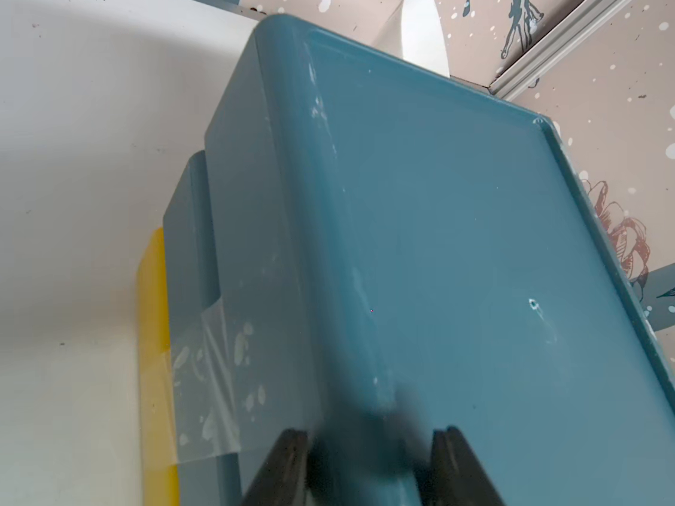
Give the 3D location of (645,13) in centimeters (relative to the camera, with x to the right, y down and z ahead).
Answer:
(53.0, -38.5, 61.8)

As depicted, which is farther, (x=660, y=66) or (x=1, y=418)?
(x=660, y=66)

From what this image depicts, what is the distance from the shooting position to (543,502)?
12.5 centimetres

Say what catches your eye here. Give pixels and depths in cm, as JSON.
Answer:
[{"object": "drawer box", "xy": [487, 270], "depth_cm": 15.2}]

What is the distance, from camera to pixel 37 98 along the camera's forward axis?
1.027 feet

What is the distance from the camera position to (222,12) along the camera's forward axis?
1.486ft

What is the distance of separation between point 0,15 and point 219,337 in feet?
1.134

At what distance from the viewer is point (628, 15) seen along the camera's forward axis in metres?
0.638

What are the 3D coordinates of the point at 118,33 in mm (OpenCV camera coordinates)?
(-198, -189, 371)

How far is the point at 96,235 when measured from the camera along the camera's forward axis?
29.8 cm

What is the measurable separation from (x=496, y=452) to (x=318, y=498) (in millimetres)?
60

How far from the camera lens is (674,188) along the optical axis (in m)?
0.618

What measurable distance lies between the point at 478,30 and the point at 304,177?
29.69 inches

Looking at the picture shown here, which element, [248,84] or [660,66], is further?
[660,66]

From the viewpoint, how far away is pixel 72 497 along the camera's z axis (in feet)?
0.796

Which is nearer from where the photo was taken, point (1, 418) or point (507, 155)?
point (507, 155)

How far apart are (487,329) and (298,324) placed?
0.241 feet

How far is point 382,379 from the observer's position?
92 mm
